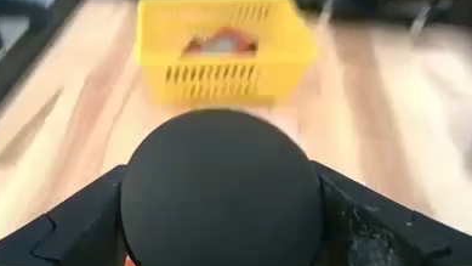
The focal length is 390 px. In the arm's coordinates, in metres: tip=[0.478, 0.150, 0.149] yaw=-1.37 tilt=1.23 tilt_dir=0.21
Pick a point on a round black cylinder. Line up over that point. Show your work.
Round black cylinder: at (220, 209)
Going straight down, the gripper lands at: (219, 181)
Error right in the image ≈ -0.002 m
Error up in the image ≈ -0.019 m
Image right, in the arm's axes = (cos(yaw), sin(yaw)) = (cos(-1.37), sin(-1.37)) = (0.199, -0.980)
Image up, in the arm's axes = (-sin(yaw), cos(yaw)) = (0.980, 0.199)
Move = error right * image right + error up * image up = -0.002 * (0.199, -0.980) + (-0.019) * (0.980, 0.199) = (-0.019, -0.002) m
Goal = tip + move = (0.478, 0.150) + (-0.019, -0.002) = (0.459, 0.148) m
Length of the move = sqrt((-0.019)^2 + (-0.002)^2) = 0.019 m
Already lined up (within 0.02 m)? 0.019 < 0.02, so yes
